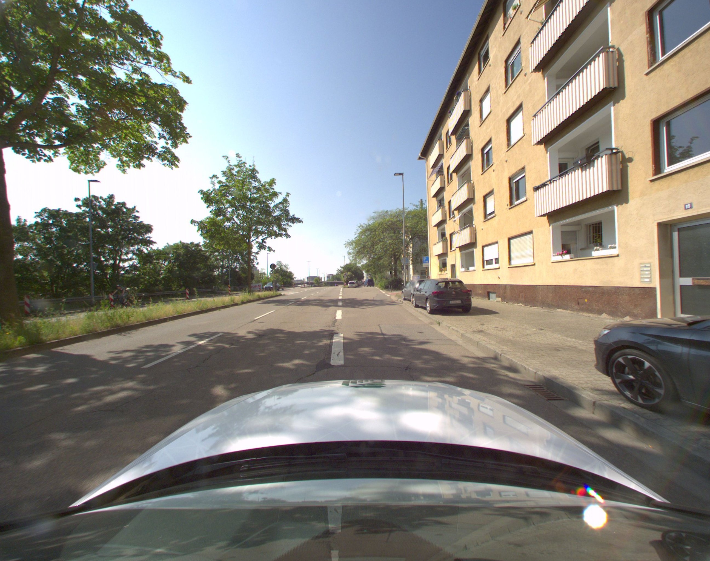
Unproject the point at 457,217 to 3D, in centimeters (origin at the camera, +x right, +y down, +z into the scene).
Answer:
(724, -448, 1976)

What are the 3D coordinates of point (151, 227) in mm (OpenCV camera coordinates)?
(-24163, -5924, 30783)

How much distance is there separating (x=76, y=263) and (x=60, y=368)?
25266mm

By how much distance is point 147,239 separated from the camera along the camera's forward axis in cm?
2879

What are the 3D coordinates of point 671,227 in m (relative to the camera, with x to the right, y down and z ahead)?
(7.37, -1.19, 6.28)

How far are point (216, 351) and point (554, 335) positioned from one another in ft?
25.9

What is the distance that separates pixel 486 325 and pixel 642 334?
514 cm

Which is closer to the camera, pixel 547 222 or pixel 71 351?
pixel 71 351

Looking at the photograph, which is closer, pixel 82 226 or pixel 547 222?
pixel 547 222

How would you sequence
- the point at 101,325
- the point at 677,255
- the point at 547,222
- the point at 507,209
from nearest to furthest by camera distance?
the point at 677,255 < the point at 101,325 < the point at 547,222 < the point at 507,209

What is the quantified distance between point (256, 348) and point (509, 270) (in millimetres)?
11957

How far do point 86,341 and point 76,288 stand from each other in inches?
851

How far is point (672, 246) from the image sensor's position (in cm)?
628

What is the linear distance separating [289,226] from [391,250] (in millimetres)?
21603

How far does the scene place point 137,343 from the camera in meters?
6.91

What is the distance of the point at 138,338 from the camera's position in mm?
7396

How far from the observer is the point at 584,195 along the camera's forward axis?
7918 millimetres

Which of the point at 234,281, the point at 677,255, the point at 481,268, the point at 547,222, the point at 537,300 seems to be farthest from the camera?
the point at 234,281

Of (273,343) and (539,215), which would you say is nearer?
(273,343)

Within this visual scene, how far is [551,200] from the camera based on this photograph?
9.34 meters

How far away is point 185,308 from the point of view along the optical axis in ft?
39.7

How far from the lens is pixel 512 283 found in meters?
12.7

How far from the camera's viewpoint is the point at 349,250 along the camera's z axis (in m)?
43.5
